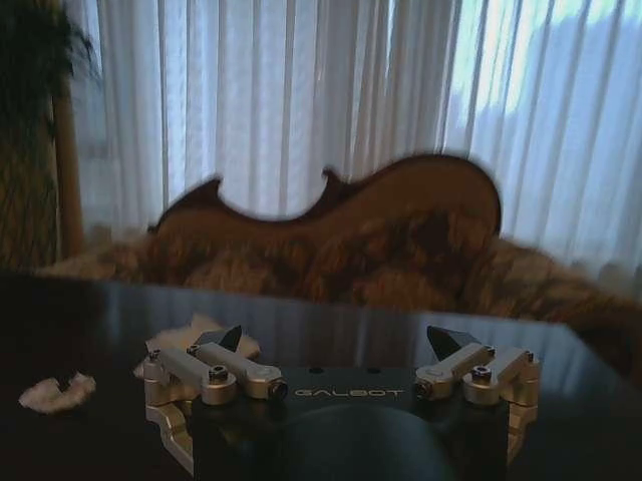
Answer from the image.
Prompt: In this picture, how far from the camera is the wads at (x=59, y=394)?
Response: 1.2 feet.

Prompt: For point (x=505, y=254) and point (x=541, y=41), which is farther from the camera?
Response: Point (x=541, y=41).

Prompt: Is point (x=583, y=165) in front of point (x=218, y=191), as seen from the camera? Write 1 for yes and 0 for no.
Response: 0

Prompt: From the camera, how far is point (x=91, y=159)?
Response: 8.4 feet.

